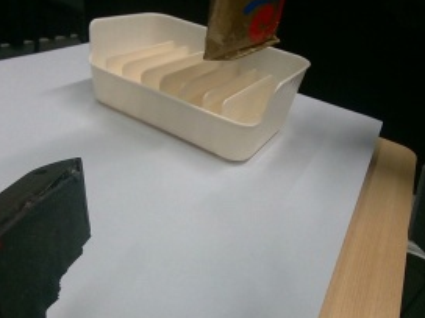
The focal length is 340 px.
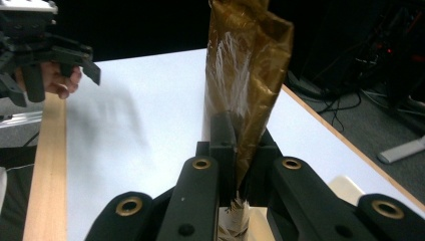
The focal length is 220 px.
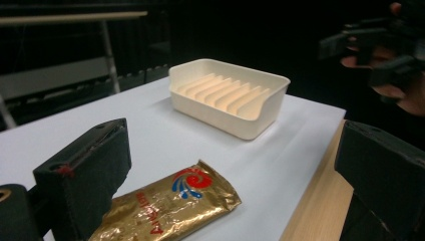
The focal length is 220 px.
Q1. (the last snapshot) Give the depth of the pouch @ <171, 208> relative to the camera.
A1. 25.0 cm

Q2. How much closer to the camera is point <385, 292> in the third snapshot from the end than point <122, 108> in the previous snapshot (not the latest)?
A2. 20.0 cm

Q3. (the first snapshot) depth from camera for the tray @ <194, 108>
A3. 33.7 cm

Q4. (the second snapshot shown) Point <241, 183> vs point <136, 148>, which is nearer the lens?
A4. Point <241, 183>

